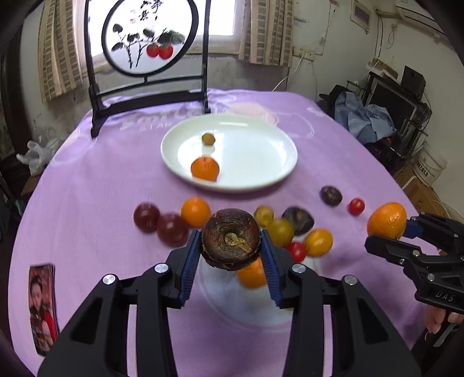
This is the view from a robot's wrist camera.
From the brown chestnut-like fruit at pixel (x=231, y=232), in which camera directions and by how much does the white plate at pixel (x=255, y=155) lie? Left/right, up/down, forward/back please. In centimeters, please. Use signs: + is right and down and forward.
[+5.0, -9.6, +23.5]
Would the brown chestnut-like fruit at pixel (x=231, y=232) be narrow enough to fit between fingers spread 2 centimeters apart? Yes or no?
no
